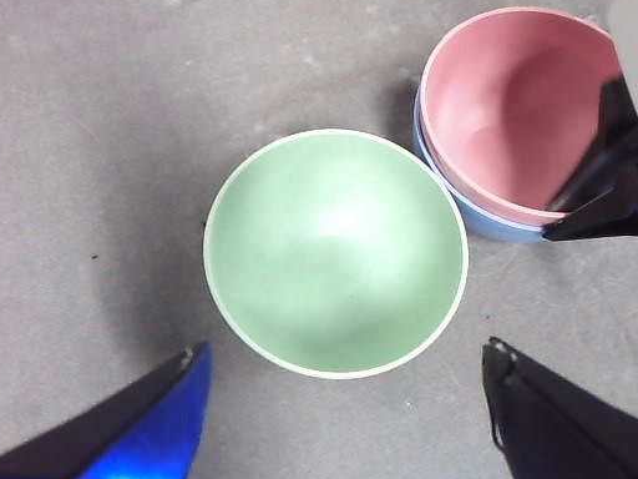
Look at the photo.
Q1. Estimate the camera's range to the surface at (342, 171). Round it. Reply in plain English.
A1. The range from the camera to the surface at (342, 171) is 37 cm.

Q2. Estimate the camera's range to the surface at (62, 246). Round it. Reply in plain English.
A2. The range from the camera to the surface at (62, 246) is 40 cm.

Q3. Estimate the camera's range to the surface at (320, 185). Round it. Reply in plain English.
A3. The range from the camera to the surface at (320, 185) is 38 cm.

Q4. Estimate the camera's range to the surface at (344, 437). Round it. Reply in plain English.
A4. The range from the camera to the surface at (344, 437) is 36 cm.

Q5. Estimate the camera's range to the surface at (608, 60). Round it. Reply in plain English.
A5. The range from the camera to the surface at (608, 60) is 35 cm.

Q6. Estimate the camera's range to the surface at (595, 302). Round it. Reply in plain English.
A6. The range from the camera to the surface at (595, 302) is 39 cm.

